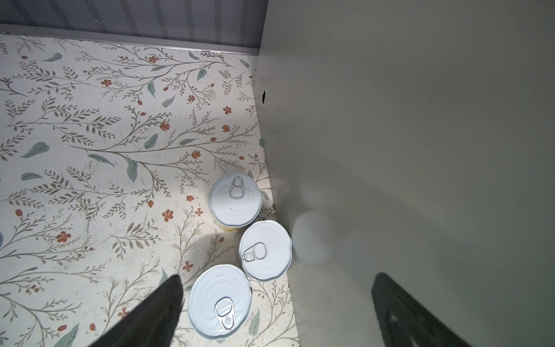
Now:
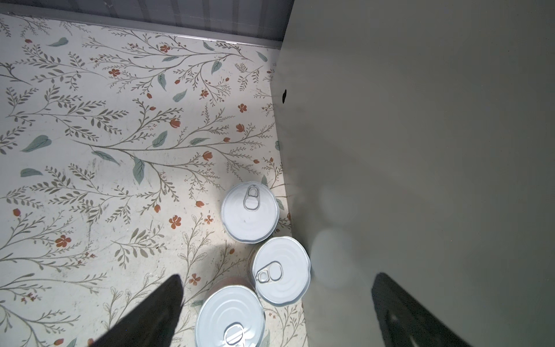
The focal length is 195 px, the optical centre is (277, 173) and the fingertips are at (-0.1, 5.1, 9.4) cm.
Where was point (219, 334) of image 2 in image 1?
[210, 307]
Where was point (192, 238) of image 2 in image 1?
[184, 230]
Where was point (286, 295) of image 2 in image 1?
[270, 272]
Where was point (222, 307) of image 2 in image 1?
[212, 284]
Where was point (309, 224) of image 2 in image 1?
[289, 208]
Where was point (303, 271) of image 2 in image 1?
[285, 250]
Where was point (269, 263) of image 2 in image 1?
[254, 244]
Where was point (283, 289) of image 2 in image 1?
[268, 267]
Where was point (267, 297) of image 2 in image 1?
[253, 273]
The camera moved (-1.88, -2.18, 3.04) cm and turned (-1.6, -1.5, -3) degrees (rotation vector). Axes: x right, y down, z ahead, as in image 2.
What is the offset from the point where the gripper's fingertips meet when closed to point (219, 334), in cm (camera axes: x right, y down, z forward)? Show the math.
Match in image 1: (210, 307)
Lens distortion: small
Without the rotation = (210, 307) rotated by (1.6, 1.5, 3) degrees = (210, 295)
Disparity in y = 295 − 334 = -39 px
Pixels from centre = 295 − 173 = 122 px
Depth = (focal length × move down − pixels from centre × move ahead) / disparity = (195 × (-2.18) − 122 × 3.04) / (-39) = (-425.1 − 370.88) / (-39) = -795.98 / (-39) = 20.4 cm
Right of the camera ≈ -6.1 cm
Down from the camera ≈ 15.7 cm
From the fingertips = (right, down, depth) − fingertips = (-6.1, 15.7, 20.4) − (-0.1, 5.1, 9.4) = (-6.0, 10.6, 11.0) cm
Is that point where the fingertips would close? no
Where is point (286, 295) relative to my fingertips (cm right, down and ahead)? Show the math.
Match in image 1: (270, 272)
Lens distortion: small
Without the rotation = (270, 272) rotated by (1.6, 1.5, 3) degrees = (270, 265)
Disparity in y = 265 − 295 = -30 px
Pixels from centre = 265 − 173 = 92 px
Depth = (focal length × move down − pixels from centre × move ahead) / disparity = (195 × (-2.18) − 92 × 3.04) / (-30) = (-425.1 − 279.68) / (-30) = -704.78 / (-30) = 23.5 cm
Right of the camera ≈ 1.0 cm
Down from the camera ≈ 13.7 cm
From the fingertips = (right, down, depth) − fingertips = (1.0, 13.7, 23.5) − (-0.1, 5.1, 9.4) = (1.1, 8.6, 14.1) cm
Is that point where the fingertips would close? no
